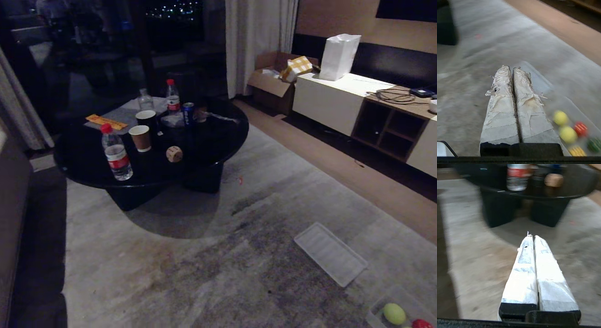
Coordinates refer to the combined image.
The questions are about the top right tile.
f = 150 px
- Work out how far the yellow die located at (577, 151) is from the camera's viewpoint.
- Approximately 59.7 centimetres.
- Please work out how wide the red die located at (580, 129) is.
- Approximately 5.1 centimetres.
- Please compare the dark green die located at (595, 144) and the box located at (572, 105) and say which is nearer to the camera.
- The dark green die.
